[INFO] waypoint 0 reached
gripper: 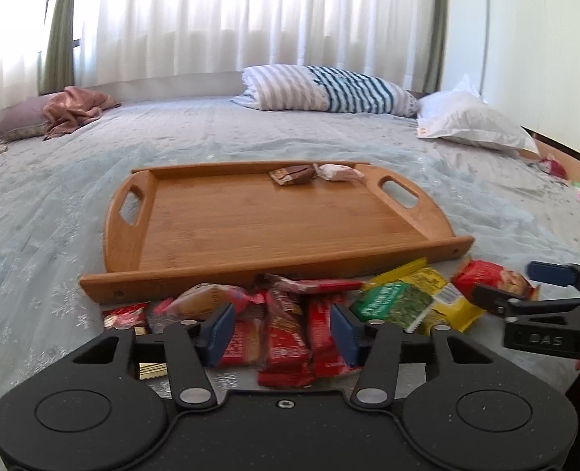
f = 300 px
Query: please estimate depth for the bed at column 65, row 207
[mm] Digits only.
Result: 311
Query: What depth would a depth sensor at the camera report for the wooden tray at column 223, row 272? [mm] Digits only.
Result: 214
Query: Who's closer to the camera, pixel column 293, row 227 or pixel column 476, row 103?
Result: pixel column 293, row 227
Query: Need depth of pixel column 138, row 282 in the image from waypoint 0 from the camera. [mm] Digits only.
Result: 197
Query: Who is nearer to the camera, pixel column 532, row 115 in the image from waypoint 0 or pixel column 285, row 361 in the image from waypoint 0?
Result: pixel column 285, row 361 in the image from waypoint 0
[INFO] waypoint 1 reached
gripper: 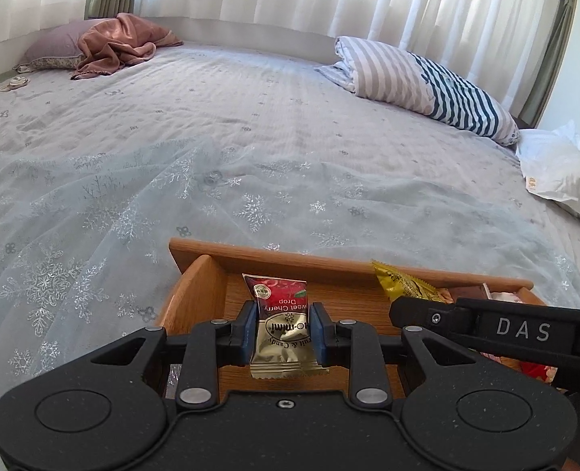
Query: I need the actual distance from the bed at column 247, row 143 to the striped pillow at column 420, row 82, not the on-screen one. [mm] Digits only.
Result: 852
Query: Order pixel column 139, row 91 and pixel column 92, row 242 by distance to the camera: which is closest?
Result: pixel column 92, row 242
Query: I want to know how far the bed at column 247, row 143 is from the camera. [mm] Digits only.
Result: 392
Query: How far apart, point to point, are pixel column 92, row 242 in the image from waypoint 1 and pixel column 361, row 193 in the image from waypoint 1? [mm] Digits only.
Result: 285
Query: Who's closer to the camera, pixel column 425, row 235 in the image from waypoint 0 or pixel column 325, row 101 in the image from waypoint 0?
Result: pixel column 425, row 235 in the image from waypoint 0
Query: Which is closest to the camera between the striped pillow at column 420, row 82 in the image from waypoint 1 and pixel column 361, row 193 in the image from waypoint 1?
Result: pixel column 361, row 193 in the image from waypoint 1
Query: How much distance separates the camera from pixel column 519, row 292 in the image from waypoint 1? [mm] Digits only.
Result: 259
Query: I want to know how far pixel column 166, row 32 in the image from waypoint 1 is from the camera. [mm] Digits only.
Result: 982
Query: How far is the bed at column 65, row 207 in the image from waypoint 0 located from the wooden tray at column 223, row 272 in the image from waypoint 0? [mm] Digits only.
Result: 268
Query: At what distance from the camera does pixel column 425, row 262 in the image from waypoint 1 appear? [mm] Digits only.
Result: 283
